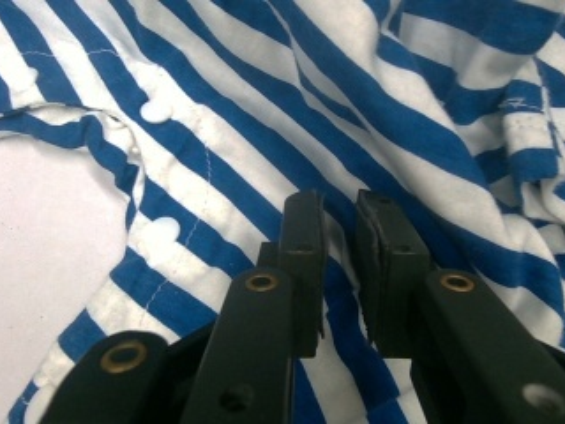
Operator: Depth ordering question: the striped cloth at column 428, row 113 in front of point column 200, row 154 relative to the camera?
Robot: yes
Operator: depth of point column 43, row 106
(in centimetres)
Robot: About 14.1 cm.
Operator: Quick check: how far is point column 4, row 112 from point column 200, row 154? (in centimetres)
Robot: roughly 7.4 cm
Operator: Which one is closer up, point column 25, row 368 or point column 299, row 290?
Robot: That would be point column 299, row 290.
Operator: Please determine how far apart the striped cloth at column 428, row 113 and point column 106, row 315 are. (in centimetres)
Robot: 10.4 cm
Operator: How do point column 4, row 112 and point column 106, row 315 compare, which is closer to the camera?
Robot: Should be point column 106, row 315.
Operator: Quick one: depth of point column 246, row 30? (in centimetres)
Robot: It's 12.4 cm away.
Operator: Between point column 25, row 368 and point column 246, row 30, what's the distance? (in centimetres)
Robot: roughly 13.6 cm
